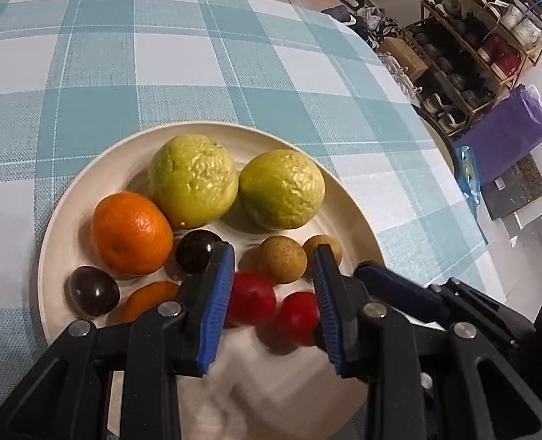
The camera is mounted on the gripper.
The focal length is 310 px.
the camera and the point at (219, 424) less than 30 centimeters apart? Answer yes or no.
Yes
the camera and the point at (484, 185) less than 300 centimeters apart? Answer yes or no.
Yes
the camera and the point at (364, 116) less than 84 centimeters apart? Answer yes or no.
Yes
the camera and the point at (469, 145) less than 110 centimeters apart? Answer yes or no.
No
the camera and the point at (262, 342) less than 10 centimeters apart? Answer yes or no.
No
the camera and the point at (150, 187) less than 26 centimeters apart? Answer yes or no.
Yes
